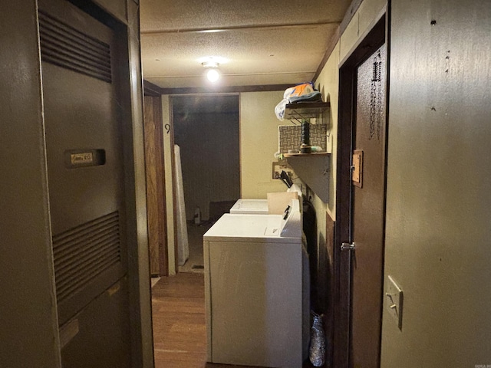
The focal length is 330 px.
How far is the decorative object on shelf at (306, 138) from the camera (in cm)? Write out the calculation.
Endpoints: (303, 120), (306, 153)
True size ~ 23.1 cm
Apparent size = sqrt((306 - 303)**2 + (153 - 120)**2) = 33 px
Distance = focal length * true size / apparent size = 330 * 23.1 / 33 = 231.0 cm
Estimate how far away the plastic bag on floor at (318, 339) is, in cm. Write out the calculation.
Endpoints: (319, 314), (316, 367)
True size ~ 37.7 cm
Apparent size = sqrt((319 - 316)**2 + (367 - 314)**2) = 53 px
Distance = focal length * true size / apparent size = 330 * 37.7 / 53 = 234.7 cm
